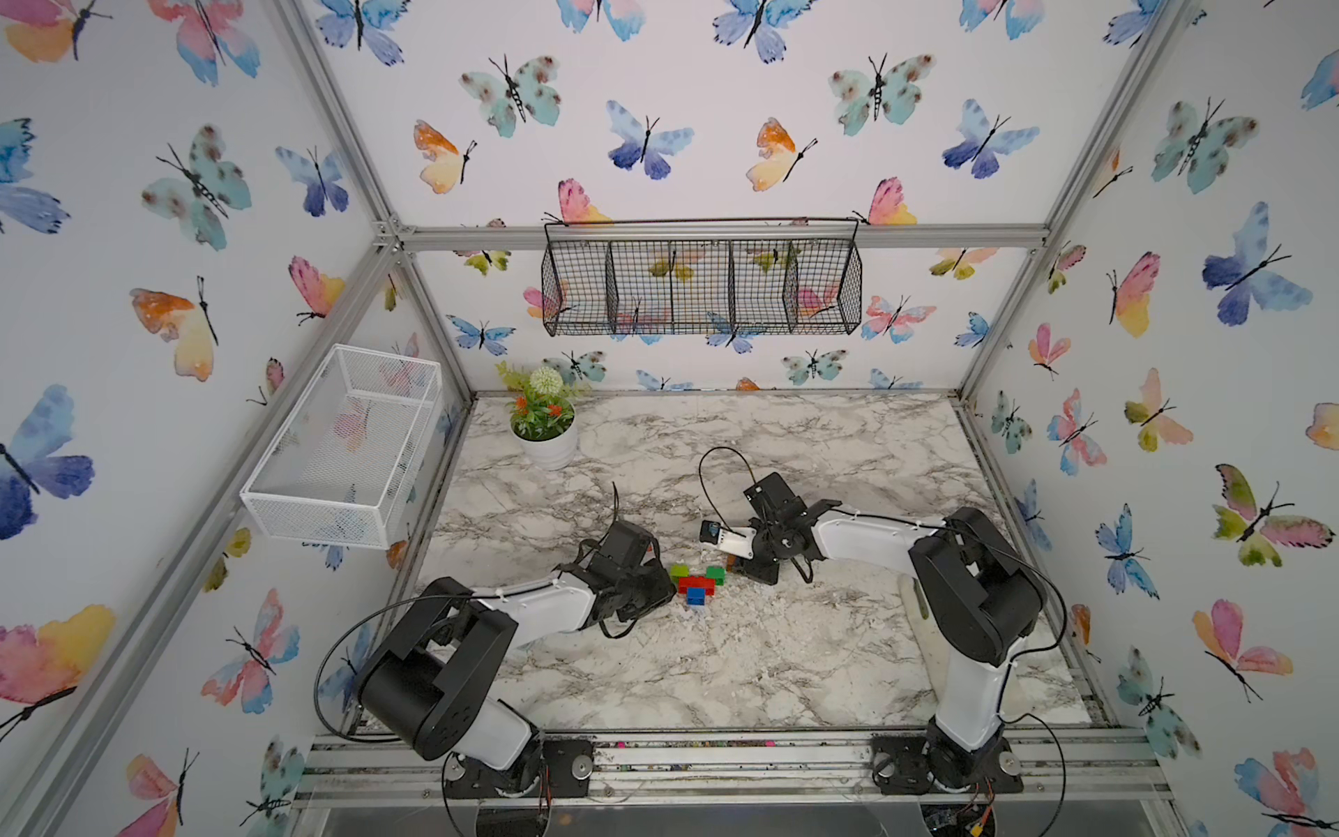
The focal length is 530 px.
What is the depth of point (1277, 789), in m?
0.597
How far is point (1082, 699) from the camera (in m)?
0.821
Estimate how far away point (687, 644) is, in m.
0.872
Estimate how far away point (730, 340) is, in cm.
117.0
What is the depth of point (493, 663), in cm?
46.8
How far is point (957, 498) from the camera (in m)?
1.051
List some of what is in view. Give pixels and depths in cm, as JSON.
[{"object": "white mesh basket", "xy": [351, 448], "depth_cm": 88.4}, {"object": "white flower pot", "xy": [550, 453], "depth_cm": 104.6}, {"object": "black wire basket", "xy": [709, 275], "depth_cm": 99.0}, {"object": "green artificial plant", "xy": [542, 407], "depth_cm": 98.8}, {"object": "aluminium base rail", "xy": [1070, 765], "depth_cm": 77.0}]
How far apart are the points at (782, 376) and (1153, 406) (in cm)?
67.1
